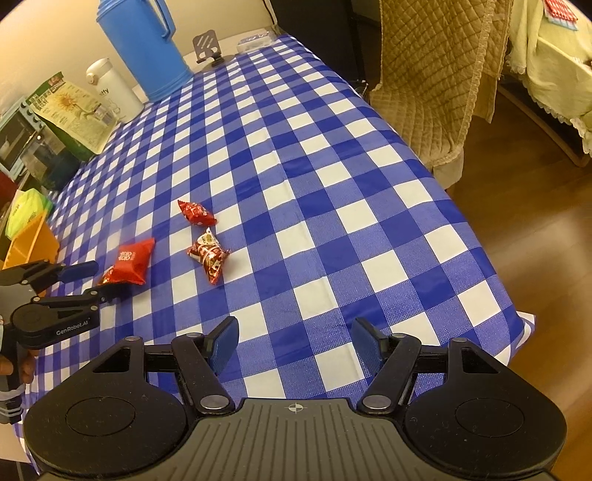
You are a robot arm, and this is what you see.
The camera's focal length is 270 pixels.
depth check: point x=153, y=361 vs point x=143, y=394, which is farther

Point x=153, y=361.

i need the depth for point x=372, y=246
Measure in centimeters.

21.3 cm.

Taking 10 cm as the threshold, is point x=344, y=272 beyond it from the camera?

Yes.

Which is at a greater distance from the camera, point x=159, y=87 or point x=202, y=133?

Point x=159, y=87.

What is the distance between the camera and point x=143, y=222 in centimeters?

30.9 cm.

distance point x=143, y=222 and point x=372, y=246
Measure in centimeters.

27.0 cm.

